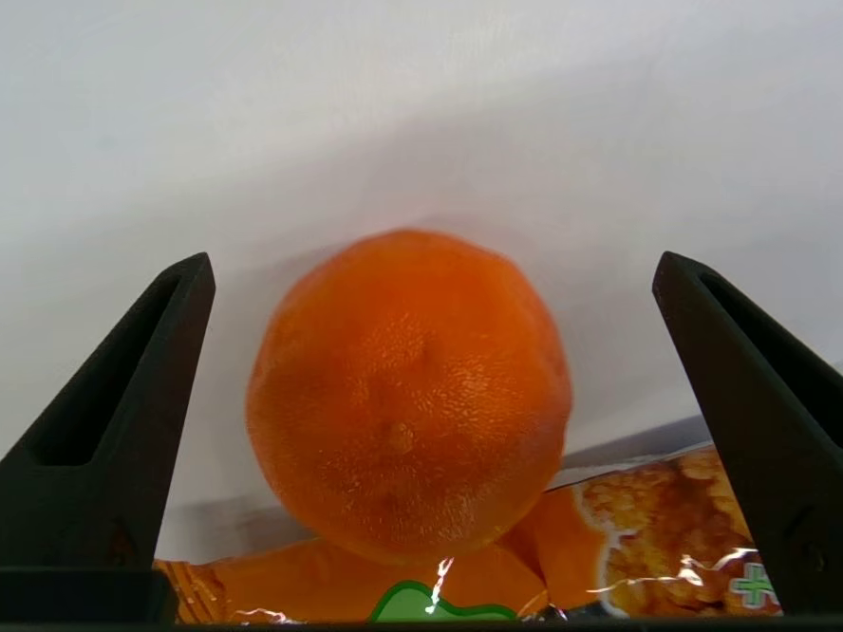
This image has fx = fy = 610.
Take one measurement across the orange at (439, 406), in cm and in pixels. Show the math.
True size ≈ 6.7 cm
Edges: (261, 346), (562, 449)
Apparent size = sqrt((562 - 261)^2 + (449 - 346)^2) = 318 px
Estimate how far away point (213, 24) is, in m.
0.167
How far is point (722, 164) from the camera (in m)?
0.174
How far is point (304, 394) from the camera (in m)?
0.120
